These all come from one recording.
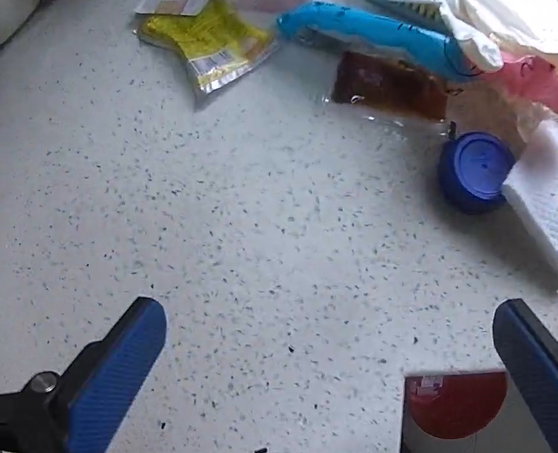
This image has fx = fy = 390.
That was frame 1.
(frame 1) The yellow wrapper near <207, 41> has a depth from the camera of 225 mm.
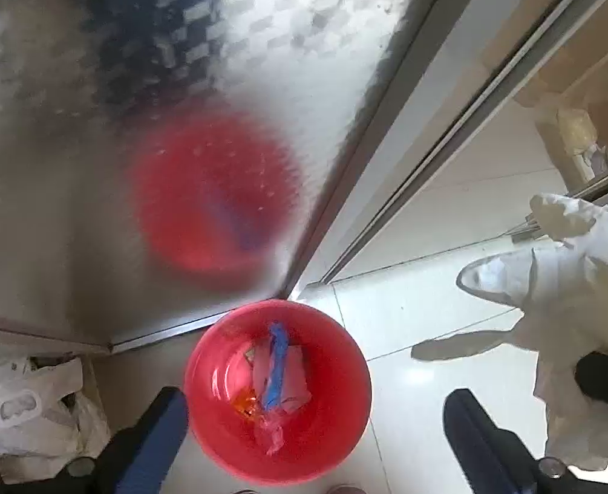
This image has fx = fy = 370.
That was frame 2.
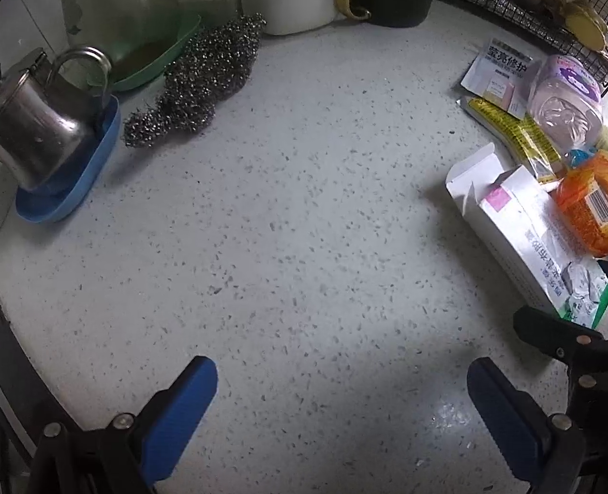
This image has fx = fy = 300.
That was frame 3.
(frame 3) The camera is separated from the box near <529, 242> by 122 mm.
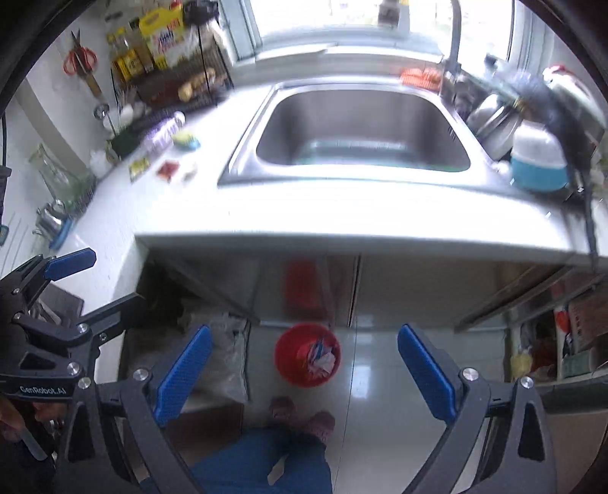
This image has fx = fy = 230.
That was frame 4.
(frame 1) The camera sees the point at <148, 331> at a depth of 105 mm.
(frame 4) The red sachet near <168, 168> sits 383 mm from the camera.
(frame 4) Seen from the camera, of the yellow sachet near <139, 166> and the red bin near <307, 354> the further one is the red bin.
